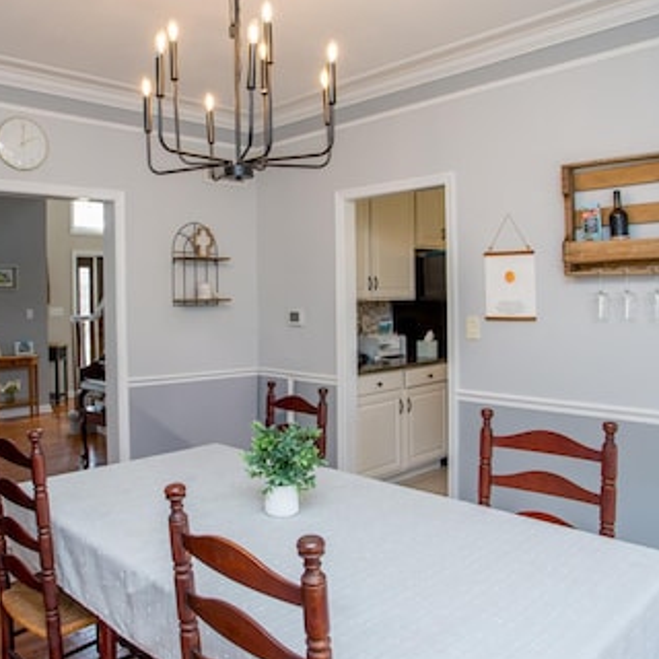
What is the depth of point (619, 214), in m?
2.922
